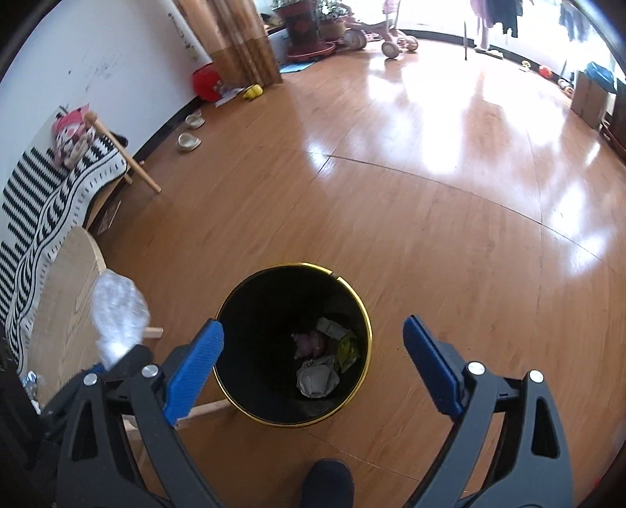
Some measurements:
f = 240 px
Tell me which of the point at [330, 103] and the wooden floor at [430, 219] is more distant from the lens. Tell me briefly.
the point at [330, 103]

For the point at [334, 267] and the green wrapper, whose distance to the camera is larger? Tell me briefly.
The point at [334, 267] sits farther back.

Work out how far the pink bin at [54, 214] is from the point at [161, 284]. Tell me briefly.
I'd need a view that shows the pink bin, and this one doesn't.

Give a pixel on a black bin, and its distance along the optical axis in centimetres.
[294, 346], 52.3 centimeters

